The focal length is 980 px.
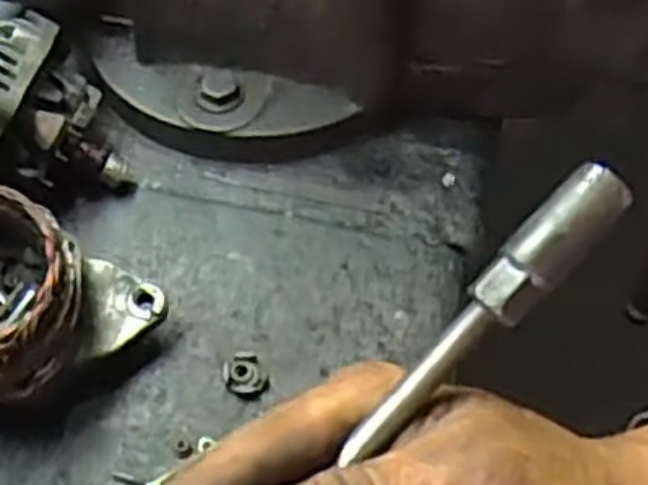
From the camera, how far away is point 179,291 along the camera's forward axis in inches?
24.43

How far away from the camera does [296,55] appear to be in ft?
2.189

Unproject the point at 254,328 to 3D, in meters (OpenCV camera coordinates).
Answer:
(-0.044, 0.053, 0.610)

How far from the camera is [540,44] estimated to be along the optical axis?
65.6 cm

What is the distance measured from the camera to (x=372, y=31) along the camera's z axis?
636mm

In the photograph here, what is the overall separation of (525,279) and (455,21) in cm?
39.6

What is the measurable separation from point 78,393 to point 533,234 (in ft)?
1.177

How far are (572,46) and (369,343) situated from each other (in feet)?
0.749

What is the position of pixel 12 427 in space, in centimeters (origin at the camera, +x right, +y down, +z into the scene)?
(-18.1, 10.9, 55.6)

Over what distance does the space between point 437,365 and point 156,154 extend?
0.439 meters

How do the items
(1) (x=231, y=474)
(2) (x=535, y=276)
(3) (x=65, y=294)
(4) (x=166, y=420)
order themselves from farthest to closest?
(4) (x=166, y=420) → (3) (x=65, y=294) → (2) (x=535, y=276) → (1) (x=231, y=474)

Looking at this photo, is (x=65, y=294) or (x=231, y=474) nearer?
(x=231, y=474)

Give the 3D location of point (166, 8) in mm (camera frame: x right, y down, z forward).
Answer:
(-108, -161, 666)

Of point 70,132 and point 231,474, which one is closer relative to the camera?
point 231,474

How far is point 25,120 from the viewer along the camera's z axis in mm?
597

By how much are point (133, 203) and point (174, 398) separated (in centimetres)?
15.3

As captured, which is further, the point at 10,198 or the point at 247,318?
the point at 247,318

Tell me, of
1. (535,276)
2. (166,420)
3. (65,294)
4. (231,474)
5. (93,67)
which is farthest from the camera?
(93,67)

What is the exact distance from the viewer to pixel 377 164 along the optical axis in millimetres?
690

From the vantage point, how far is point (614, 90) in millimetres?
685

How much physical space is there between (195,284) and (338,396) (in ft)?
1.136

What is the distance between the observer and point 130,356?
0.587 m

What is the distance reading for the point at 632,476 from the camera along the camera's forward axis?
0.305 metres
